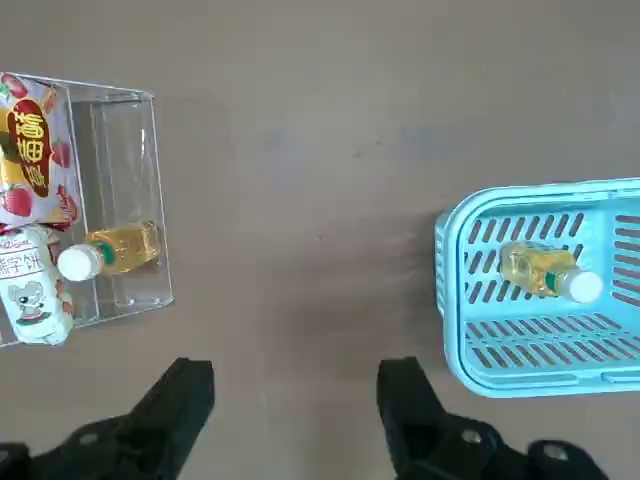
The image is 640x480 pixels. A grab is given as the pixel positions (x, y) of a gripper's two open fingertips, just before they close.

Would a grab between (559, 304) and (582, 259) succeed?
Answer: Yes

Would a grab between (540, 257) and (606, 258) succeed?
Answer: No

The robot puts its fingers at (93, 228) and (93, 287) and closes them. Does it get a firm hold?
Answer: Yes

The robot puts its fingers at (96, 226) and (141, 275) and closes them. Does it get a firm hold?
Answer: No

